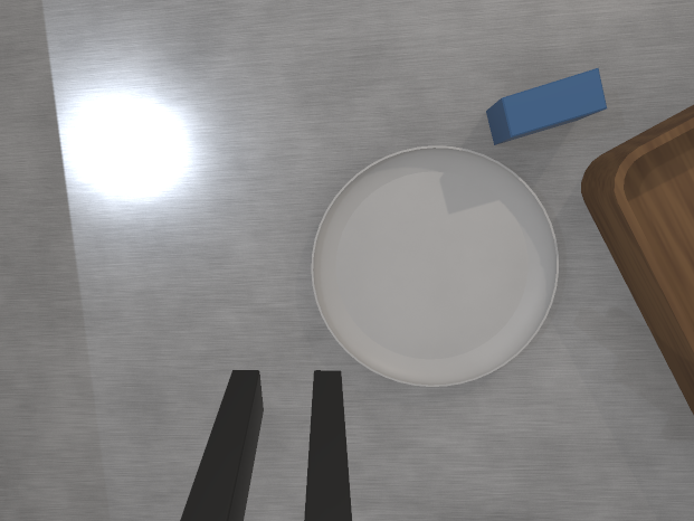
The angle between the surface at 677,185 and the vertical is 90°.
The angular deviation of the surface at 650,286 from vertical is 0°.
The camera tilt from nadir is 9°.
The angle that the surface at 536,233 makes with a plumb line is 60°.
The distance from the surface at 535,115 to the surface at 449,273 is 4 in.
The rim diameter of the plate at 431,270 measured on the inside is 6 in.
